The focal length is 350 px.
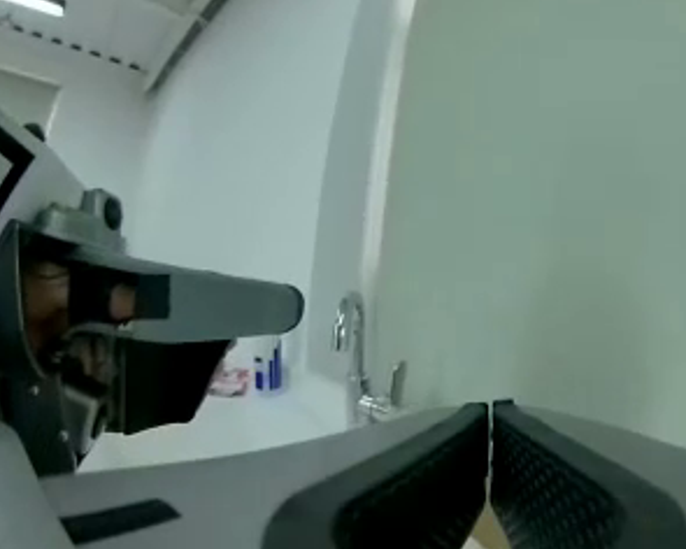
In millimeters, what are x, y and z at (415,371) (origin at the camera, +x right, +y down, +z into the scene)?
(160, 232, 834)

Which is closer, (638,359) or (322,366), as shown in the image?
(638,359)

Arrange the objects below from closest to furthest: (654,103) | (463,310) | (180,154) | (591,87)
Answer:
(654,103)
(591,87)
(463,310)
(180,154)

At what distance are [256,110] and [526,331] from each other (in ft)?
3.55

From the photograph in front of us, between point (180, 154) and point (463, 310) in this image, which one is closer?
point (463, 310)

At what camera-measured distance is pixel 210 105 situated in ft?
5.04

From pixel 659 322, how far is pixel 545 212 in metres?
0.30

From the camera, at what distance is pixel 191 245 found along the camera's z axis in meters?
1.48

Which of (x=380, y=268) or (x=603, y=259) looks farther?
(x=380, y=268)

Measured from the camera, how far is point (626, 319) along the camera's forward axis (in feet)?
1.53

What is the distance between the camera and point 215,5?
6.033 feet

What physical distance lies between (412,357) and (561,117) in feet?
2.11

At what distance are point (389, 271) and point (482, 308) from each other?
280mm

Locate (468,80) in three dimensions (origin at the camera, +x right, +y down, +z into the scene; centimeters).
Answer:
(27.3, -46.9, 72.9)

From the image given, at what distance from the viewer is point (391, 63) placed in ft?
3.03

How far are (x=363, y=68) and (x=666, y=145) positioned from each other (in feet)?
2.60

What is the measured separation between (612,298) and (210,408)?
863 mm

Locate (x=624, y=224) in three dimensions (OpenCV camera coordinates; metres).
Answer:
(0.474, -0.076, 0.466)

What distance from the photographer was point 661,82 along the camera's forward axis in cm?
38.8

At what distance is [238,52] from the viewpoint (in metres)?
1.42

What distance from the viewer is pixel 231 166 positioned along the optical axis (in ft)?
4.15

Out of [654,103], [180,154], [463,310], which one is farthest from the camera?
[180,154]

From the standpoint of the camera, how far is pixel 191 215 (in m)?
1.51
